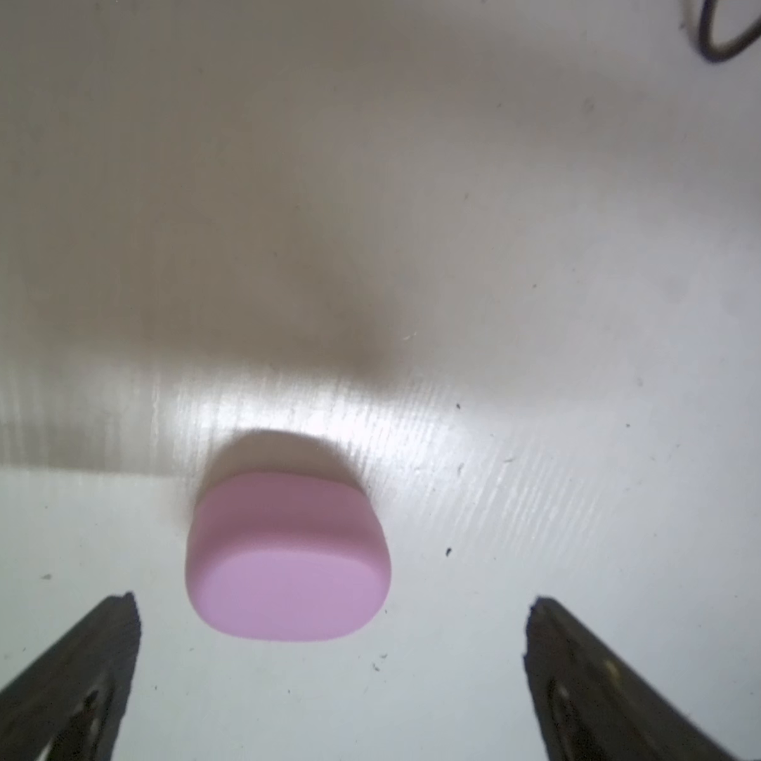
1. Depth to the pink case at (286, 565), please. In centimetres, please.
10.8
2. What's the grasp width for the pink case at (286, 565) in centimetres?
5.4
